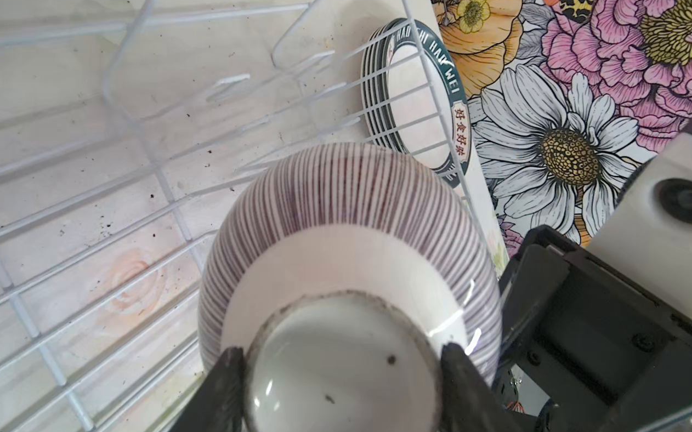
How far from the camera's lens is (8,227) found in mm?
187

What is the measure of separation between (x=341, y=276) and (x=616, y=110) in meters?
0.660

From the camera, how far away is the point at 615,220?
173 mm

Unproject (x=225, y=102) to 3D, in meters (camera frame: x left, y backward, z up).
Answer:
(0.096, -0.284, 0.085)

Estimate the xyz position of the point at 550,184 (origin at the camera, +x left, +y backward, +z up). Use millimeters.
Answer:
(-374, -679, 57)

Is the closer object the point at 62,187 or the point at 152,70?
the point at 62,187

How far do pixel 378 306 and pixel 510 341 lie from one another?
114 millimetres

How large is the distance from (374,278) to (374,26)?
16.87 inches

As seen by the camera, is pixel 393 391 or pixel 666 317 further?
pixel 666 317

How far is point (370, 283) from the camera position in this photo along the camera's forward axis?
0.314 feet

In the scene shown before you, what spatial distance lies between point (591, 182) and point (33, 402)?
2.430ft

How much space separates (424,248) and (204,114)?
0.730 feet

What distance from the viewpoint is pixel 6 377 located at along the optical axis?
0.189 m

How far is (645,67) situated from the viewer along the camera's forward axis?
525mm

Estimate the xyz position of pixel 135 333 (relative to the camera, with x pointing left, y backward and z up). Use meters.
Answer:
(0.126, -0.231, -0.064)

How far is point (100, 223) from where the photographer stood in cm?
21.9

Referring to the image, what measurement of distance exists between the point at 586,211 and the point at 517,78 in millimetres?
254

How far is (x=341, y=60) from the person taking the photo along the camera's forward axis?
1.288 feet

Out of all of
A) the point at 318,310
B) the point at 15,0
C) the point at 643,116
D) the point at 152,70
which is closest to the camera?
the point at 318,310

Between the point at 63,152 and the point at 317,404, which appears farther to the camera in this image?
the point at 63,152

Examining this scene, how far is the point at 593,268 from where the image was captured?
18.3cm

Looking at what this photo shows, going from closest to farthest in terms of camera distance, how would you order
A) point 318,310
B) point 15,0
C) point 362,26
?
point 318,310 → point 15,0 → point 362,26

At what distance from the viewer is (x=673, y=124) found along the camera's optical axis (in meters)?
0.541
